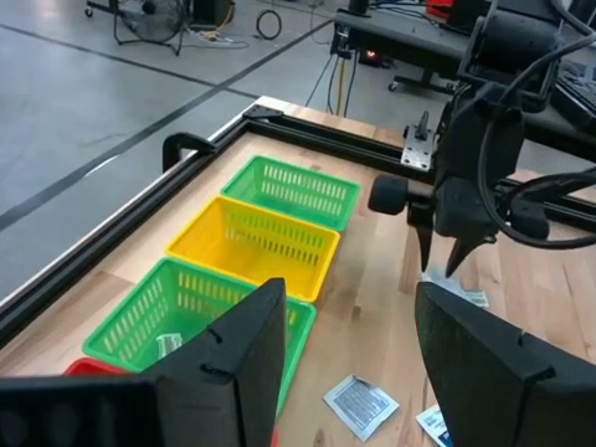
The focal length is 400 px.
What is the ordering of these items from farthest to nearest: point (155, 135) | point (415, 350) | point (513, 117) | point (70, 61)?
point (70, 61) > point (155, 135) > point (415, 350) > point (513, 117)

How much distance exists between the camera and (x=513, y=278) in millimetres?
518

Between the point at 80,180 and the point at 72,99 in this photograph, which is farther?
the point at 72,99

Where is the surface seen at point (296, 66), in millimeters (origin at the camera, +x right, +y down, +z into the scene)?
(-12, -1371, 3531)

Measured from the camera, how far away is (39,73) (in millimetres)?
2855

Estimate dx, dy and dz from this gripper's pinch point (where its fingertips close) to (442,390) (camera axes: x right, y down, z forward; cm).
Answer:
(1.6, 1.7, -2.2)

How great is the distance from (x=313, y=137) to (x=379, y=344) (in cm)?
41.9

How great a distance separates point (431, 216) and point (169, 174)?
0.358m

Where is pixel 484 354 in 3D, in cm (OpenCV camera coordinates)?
(3.3, 2.3, 6.9)

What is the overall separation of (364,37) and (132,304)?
891 mm

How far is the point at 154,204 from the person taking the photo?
1.715 feet

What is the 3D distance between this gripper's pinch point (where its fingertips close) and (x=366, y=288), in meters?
0.377

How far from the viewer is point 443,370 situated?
0.282 feet

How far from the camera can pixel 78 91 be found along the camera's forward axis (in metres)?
2.678

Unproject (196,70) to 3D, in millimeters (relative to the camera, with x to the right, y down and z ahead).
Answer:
(-787, -1198, 3195)

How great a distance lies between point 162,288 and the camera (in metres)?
0.385

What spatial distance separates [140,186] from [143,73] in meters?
1.522

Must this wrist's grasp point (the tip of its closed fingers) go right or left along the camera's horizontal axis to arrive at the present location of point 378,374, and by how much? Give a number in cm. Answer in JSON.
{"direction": "right", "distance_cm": 6.2}

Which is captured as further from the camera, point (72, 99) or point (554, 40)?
point (72, 99)

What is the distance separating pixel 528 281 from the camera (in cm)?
51.6

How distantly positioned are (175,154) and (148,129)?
6.264 ft

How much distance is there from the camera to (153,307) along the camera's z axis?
377 millimetres

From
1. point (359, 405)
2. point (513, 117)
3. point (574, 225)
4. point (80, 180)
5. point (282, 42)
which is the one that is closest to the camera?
point (513, 117)

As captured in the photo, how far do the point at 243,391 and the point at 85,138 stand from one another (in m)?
2.473

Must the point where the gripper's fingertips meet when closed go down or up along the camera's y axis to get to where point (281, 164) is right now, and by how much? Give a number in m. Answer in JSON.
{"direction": "up", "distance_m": 0.100}

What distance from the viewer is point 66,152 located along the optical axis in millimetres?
2092

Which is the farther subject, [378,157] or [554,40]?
[378,157]
